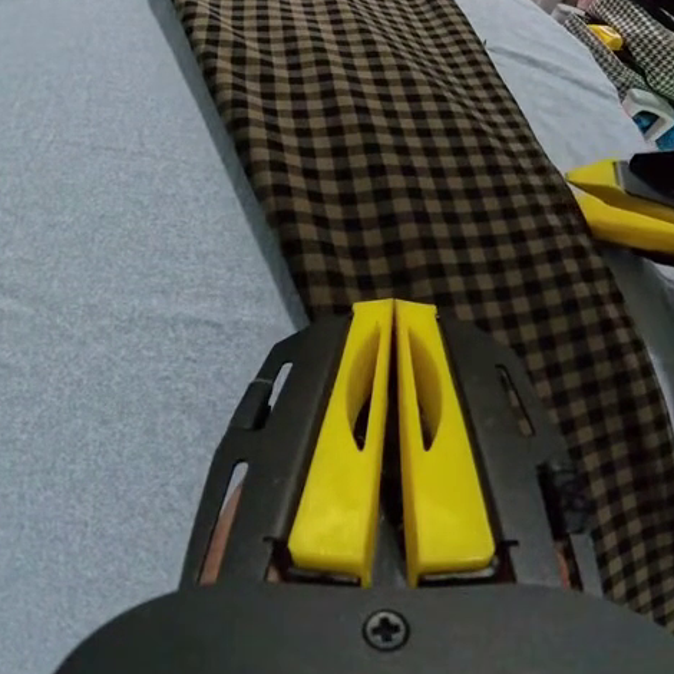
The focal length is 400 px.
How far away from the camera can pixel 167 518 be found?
0.16 m

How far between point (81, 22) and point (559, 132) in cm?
47.1

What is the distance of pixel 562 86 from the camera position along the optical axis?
38.3 cm

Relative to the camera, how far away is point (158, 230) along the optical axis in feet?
0.69

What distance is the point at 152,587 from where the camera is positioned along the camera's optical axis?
152 mm

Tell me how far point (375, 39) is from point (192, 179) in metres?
0.20

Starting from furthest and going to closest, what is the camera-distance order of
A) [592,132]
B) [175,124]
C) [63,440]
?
[592,132]
[175,124]
[63,440]

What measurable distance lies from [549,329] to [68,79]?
15.21 inches

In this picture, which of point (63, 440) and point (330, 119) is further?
point (330, 119)

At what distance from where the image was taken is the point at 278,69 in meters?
0.25

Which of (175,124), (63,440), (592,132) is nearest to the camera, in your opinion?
(63,440)

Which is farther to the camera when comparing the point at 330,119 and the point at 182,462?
the point at 330,119

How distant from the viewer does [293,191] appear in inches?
8.48

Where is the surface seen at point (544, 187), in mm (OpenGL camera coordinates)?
(153, 112, -263)

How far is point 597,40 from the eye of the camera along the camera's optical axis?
1.04 meters

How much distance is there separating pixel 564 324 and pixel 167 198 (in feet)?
0.84

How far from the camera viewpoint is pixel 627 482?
0.21 metres

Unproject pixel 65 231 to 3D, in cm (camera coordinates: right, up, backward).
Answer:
(-15.4, 5.6, -19.6)

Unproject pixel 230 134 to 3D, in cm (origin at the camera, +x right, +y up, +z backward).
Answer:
(-6.8, 12.2, -22.6)

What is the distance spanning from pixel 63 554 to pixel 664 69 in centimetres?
186.5

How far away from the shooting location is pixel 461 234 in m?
0.24

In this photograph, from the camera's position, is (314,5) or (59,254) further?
(314,5)

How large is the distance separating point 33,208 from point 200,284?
0.12 m
